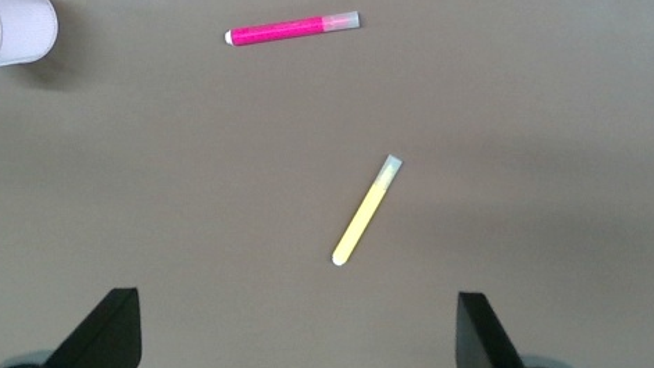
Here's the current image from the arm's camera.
Q1. What lateral offset separates the yellow pen seen at [365, 211] from the gripper's fingertips? No need to be exact.
A1. Right by 42 mm

Q2. How much does the wrist need to advance for the fingertips to be even with the yellow pen seen at [365, 211]? No need to be exact.
A2. About 394 mm

